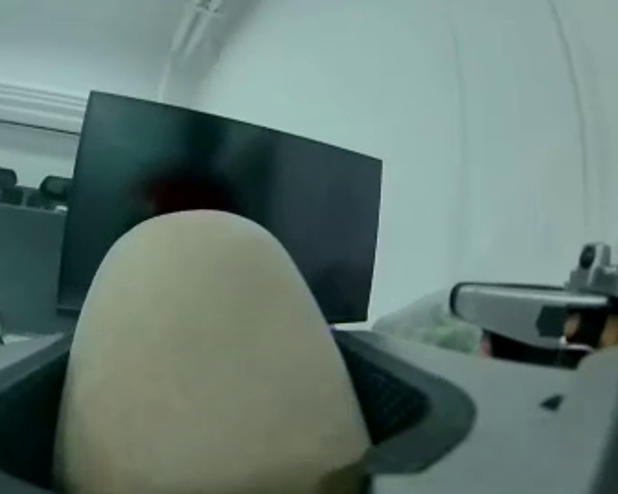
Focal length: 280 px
Prompt: What distance is pixel 357,199 from the camera at?
Response: 2.0 ft.

Prompt: Of pixel 339,243 and pixel 236,35, which has the smaller depth?
Response: Pixel 339,243.

Prompt: Out of pixel 236,101 and pixel 92,114, which one is the farther away?
Response: Pixel 236,101.

Prompt: Along the viewing direction, how far away is pixel 243,59?
Response: 5.8 ft.

Prompt: the depth at pixel 120,79?
Response: 7.1 ft.

Prompt: Judging from the image, how far is pixel 120,79 from pixel 92,114?
Response: 9.8 ft.

Prompt: Q: distance between pixel 236,35 and pixel 243,59?
Response: 1.5 ft.

